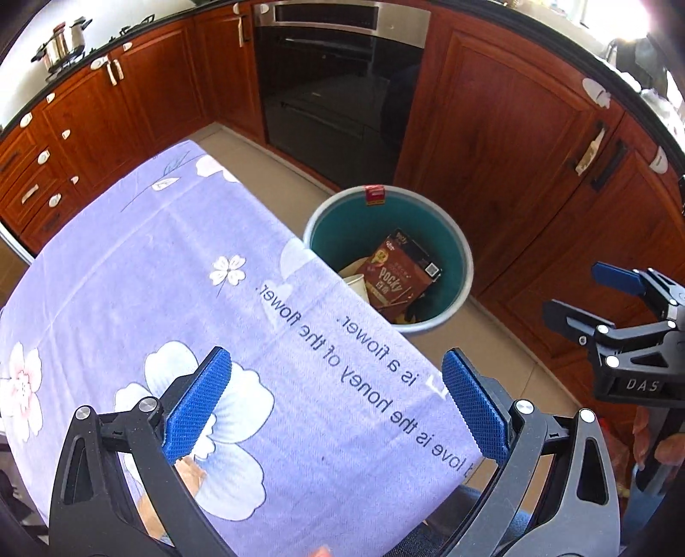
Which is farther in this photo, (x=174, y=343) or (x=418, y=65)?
(x=418, y=65)

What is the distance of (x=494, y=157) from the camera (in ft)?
1.325

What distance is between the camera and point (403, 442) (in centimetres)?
17.8

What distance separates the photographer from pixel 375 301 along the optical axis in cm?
43.0

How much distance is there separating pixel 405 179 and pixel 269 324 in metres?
0.544

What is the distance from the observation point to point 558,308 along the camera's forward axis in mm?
114

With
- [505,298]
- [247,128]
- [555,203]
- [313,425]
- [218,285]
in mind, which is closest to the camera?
[313,425]

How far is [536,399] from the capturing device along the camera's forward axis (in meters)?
0.612

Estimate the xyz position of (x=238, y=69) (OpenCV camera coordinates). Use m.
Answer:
(-0.374, -0.807, 0.725)

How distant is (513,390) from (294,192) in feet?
3.432

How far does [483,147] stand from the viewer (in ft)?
1.341

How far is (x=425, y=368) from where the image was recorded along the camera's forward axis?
209 mm

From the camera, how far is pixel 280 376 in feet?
0.665

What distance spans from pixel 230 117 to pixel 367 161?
32.45 inches

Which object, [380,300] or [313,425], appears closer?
[313,425]

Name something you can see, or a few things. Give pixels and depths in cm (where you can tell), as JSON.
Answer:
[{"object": "white paper cup", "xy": [358, 283]}, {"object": "black built-in oven", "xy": [338, 86], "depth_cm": 54.2}, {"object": "round bin", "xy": [465, 274], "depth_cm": 32.6}, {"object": "brown Pocky box", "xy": [396, 274], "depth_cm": 41.5}, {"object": "lilac flowered tablecloth", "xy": [171, 279], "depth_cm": 24.1}]

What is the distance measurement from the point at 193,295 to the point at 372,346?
7.00 inches

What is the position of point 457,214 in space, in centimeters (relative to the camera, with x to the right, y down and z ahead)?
(29.4, -15.5, 57.2)
